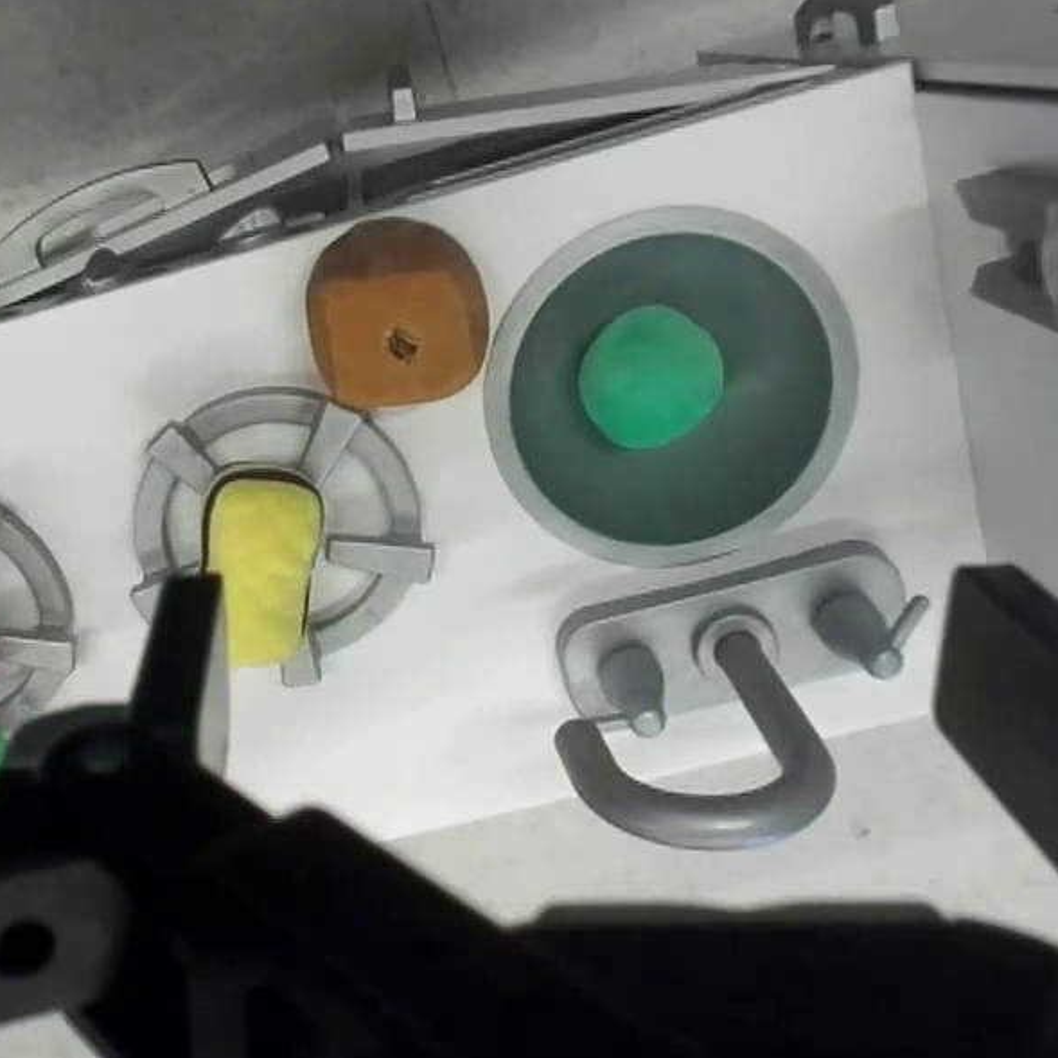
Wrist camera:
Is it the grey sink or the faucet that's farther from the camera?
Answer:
The grey sink is further away.
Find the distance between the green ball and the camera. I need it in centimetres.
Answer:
Depth: 58.1cm.
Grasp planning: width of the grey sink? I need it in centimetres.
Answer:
16.1cm wide.
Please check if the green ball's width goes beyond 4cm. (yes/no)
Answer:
yes
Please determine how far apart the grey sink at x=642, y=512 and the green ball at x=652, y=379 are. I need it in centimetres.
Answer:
Somewhere around 6.1cm.
